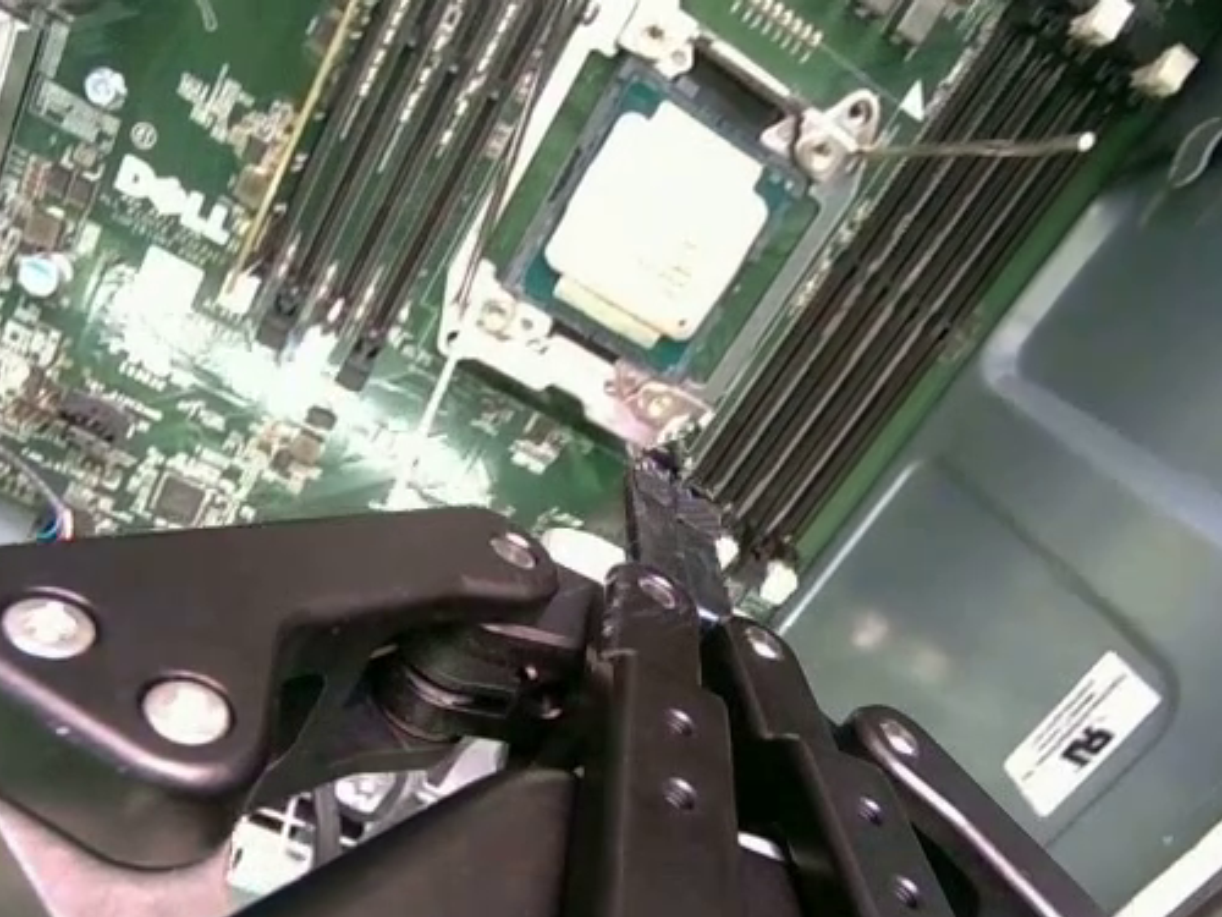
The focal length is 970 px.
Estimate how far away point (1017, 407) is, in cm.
23.3
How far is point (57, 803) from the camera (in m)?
0.07
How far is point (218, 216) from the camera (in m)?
0.22
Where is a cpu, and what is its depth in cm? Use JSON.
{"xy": [658, 226], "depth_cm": 22.5}
